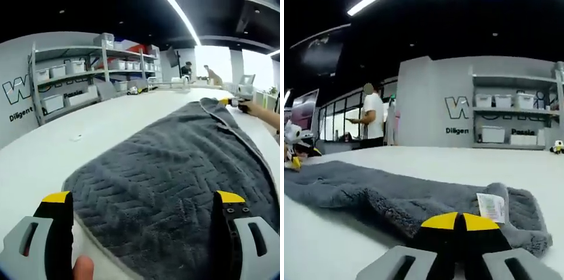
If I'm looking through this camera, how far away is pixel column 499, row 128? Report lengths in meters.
2.09
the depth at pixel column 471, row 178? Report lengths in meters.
0.33
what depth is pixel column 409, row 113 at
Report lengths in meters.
3.00
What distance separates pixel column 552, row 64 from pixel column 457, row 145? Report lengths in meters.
2.86
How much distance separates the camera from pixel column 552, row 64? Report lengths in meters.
1.85
